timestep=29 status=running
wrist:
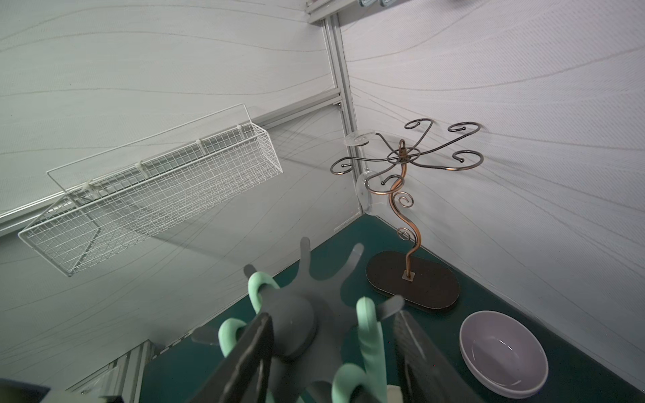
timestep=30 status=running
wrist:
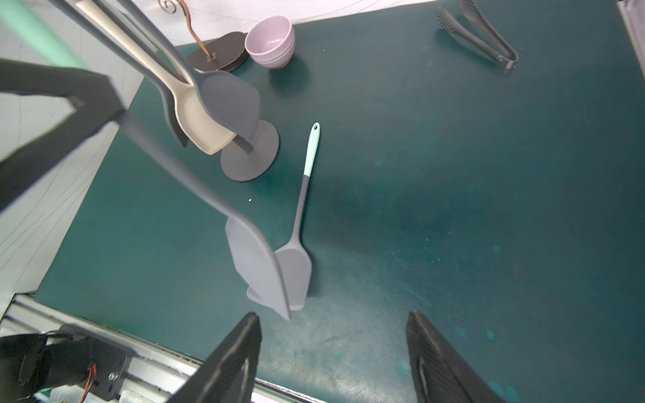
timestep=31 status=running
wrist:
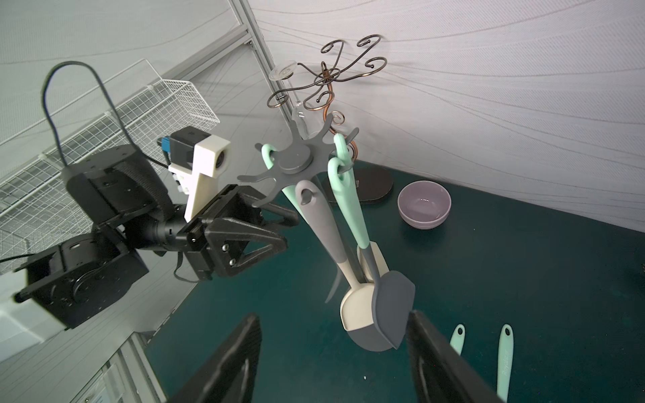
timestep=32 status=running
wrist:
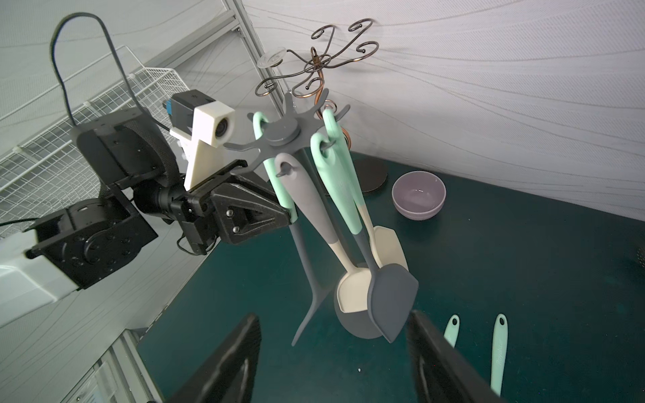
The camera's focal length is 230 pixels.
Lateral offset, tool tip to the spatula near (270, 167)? 5.5 cm left
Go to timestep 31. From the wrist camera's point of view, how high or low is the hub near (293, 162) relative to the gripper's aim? 2.2 cm up
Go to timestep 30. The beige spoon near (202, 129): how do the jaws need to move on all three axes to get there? 20.5 cm left, 1.7 cm up, 29.9 cm forward
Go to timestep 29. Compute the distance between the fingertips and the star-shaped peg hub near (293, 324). 2.5 cm
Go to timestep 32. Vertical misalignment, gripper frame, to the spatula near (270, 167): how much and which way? 2.0 cm up
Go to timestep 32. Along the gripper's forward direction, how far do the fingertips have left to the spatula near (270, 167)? 12.7 cm
